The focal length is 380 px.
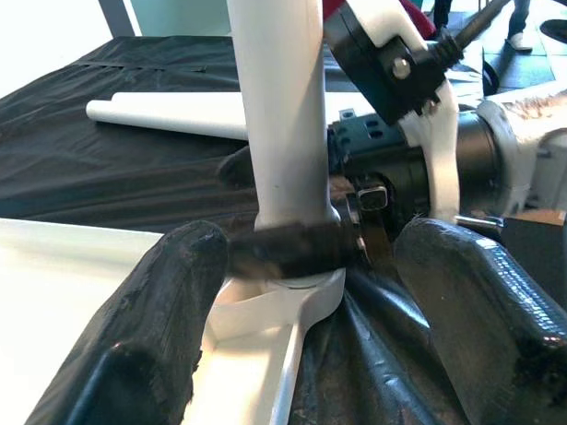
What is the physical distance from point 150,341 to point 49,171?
14.26 inches

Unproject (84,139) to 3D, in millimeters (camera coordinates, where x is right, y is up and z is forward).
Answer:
(-214, 78, 401)

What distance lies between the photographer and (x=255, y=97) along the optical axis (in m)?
0.158

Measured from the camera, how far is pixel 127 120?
15.37 inches

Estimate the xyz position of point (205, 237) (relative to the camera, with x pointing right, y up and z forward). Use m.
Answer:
(-0.018, -0.006, 0.087)

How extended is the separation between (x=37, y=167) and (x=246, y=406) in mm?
329

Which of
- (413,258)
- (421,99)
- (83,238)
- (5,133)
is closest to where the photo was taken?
(413,258)

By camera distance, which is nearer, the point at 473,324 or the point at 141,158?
the point at 473,324

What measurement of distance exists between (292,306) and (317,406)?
0.045 metres

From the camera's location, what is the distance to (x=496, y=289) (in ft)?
0.208

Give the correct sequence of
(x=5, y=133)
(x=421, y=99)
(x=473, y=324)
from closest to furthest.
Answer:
(x=473, y=324)
(x=421, y=99)
(x=5, y=133)

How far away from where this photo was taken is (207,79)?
0.485 m

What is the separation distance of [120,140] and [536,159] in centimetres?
36.2

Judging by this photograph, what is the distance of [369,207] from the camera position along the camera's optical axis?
17.3 cm

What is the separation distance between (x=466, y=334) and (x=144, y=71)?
591 mm

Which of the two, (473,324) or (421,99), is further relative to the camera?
(421,99)

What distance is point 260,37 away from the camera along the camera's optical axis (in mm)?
136

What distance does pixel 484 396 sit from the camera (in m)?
0.066

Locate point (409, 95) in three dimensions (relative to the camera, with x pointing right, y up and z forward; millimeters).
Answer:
(50, 46, 147)

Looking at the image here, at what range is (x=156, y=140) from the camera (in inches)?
14.74

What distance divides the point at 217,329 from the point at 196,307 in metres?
0.114

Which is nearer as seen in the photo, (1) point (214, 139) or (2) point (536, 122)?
(2) point (536, 122)

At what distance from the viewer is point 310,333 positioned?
0.643 ft
